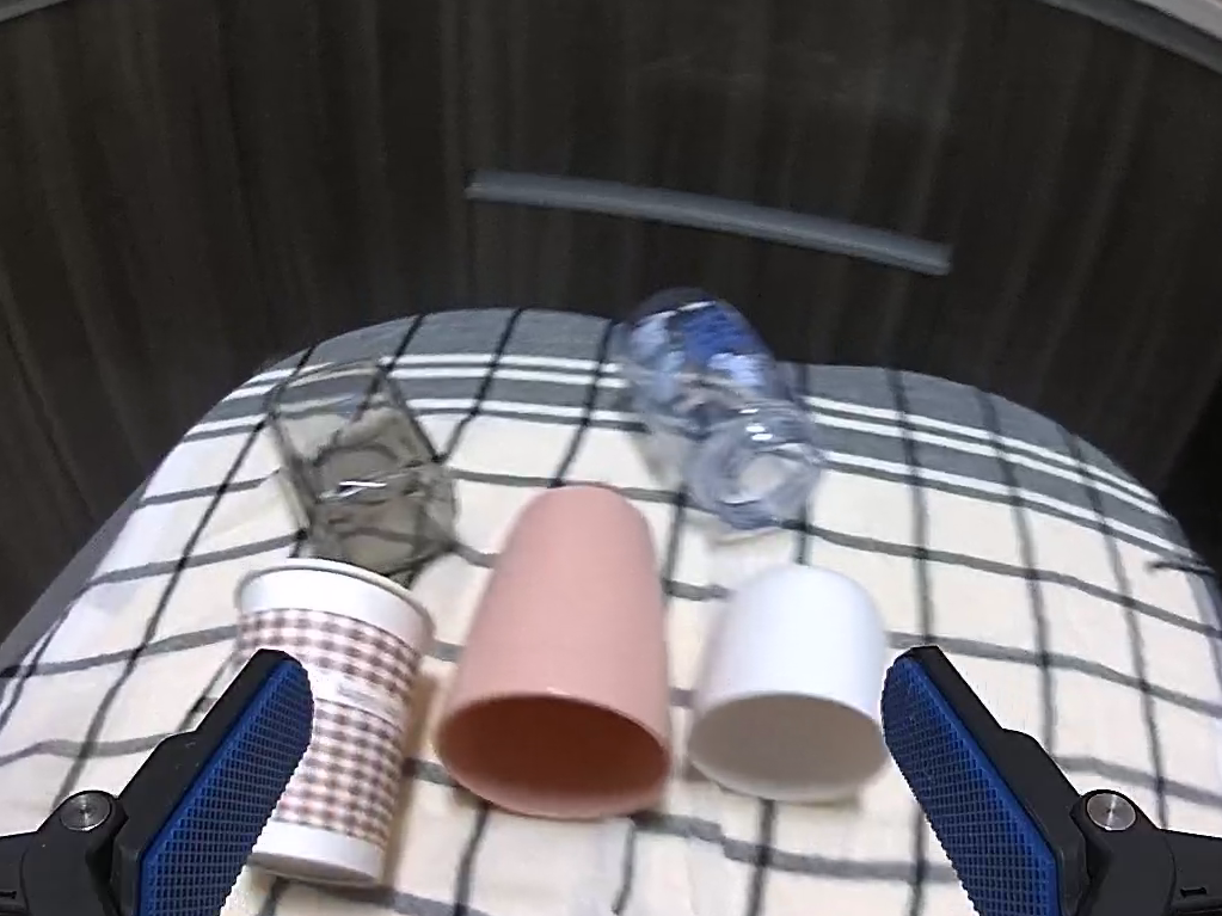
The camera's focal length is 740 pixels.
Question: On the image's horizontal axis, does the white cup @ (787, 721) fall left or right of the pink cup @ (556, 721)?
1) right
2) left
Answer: 1)

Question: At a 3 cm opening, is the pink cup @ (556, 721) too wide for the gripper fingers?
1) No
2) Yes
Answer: 2)

